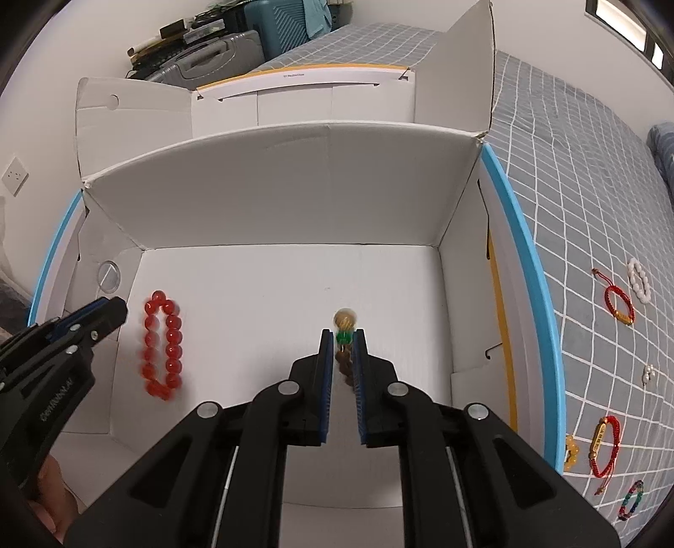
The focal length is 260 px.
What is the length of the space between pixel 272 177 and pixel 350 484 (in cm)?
22.5

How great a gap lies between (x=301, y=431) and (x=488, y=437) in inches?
2.03

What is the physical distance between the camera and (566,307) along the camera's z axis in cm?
19.4

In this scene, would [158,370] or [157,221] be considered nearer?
[158,370]

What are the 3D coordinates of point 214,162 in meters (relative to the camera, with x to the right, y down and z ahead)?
(-0.089, -0.076, 0.149)

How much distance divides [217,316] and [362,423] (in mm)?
181

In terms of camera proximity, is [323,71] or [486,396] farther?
[323,71]

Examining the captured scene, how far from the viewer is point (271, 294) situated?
0.214 metres

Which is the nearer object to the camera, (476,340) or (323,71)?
(476,340)

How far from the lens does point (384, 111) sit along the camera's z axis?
1.013 ft

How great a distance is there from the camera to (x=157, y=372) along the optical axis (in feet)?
0.571

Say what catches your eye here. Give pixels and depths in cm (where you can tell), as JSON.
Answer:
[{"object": "white cardboard box", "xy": [295, 202], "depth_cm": 18.7}, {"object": "red bead bracelet", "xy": [162, 344]}]

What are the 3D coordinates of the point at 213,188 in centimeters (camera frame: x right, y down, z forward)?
(-9.9, -6.5, 17.0)

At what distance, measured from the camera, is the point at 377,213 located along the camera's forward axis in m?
0.195

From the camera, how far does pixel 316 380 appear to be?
83 mm

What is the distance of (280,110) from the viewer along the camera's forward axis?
1.021ft

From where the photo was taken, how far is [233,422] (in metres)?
0.064

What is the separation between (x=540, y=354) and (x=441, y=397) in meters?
0.110
